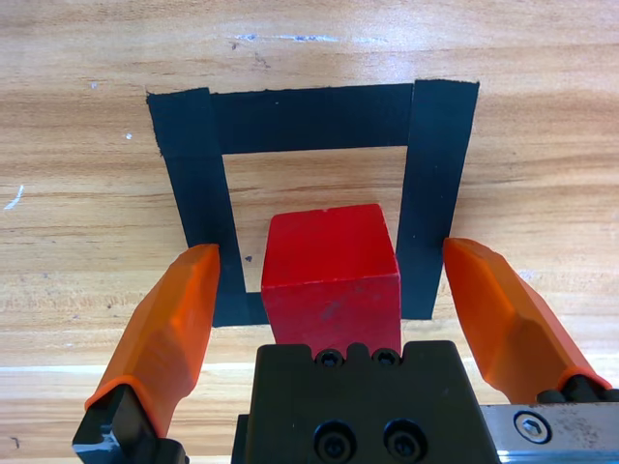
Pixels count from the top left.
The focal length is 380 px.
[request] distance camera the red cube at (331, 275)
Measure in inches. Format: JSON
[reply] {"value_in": 4.3}
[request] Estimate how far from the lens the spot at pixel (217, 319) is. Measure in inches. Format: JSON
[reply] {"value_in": 6.8}
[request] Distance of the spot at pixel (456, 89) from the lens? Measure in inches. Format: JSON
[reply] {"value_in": 4.6}
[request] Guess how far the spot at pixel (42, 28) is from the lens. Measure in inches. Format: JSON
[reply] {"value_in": 4.2}
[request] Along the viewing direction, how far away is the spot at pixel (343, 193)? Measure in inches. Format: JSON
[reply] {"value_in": 5.4}
